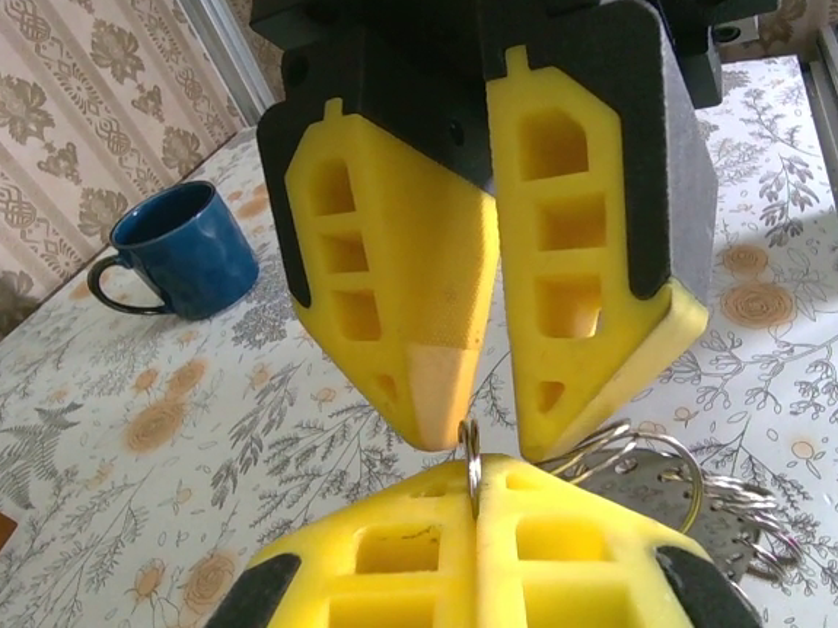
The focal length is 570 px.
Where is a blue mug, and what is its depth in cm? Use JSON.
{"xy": [181, 241], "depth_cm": 42.4}
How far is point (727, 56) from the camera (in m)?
0.61
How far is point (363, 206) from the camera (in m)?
0.10
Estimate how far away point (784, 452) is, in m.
0.26
